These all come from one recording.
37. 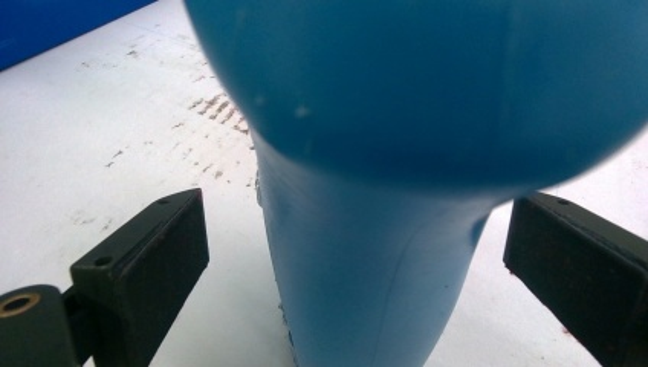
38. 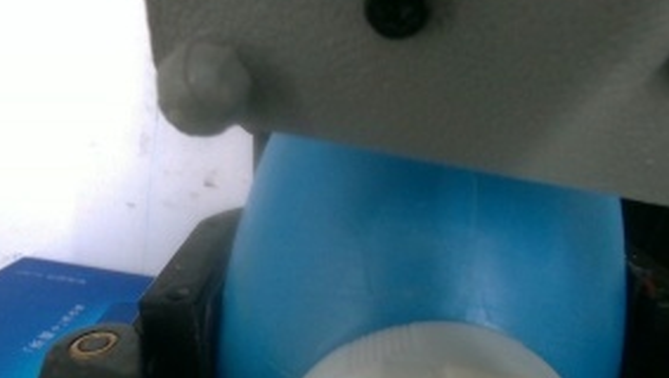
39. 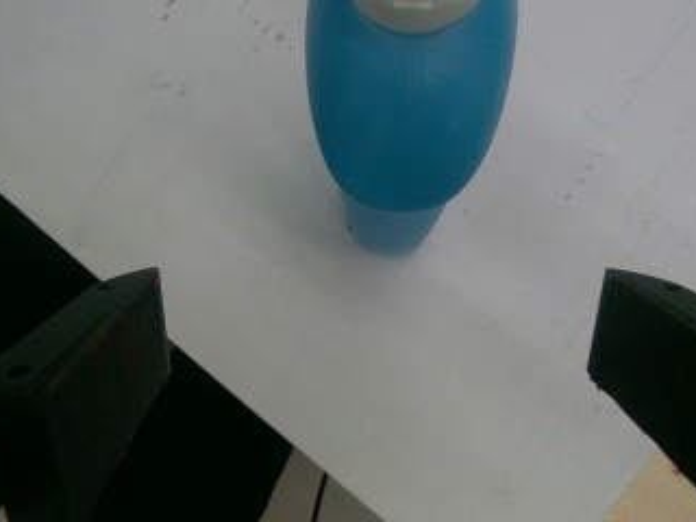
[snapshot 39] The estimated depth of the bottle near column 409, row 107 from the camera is 11.0 cm.
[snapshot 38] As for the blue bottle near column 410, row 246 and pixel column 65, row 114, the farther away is pixel column 65, row 114.
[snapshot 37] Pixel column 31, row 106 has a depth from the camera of 26.5 cm.
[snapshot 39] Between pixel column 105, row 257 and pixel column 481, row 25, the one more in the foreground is pixel column 481, row 25.
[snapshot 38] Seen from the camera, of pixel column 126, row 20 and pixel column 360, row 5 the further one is pixel column 126, row 20.
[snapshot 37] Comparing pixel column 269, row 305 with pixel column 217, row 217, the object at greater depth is pixel column 217, row 217.
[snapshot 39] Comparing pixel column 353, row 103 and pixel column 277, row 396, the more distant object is pixel column 277, row 396.
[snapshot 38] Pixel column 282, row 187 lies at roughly 7.6 cm from the camera.
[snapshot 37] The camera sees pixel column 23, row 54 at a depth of 30.7 cm.
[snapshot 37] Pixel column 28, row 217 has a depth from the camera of 19.5 cm.
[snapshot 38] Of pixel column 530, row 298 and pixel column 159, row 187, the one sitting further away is pixel column 159, row 187.
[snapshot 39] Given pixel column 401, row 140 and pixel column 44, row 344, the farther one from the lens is pixel column 401, row 140.
